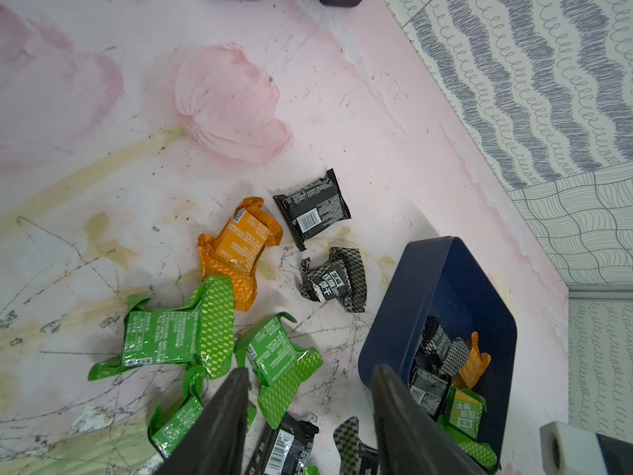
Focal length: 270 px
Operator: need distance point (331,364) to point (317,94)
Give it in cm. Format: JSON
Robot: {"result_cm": 27.4}
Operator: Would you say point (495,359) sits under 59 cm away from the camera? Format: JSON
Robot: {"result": true}
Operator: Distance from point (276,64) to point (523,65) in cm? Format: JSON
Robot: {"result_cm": 41.6}
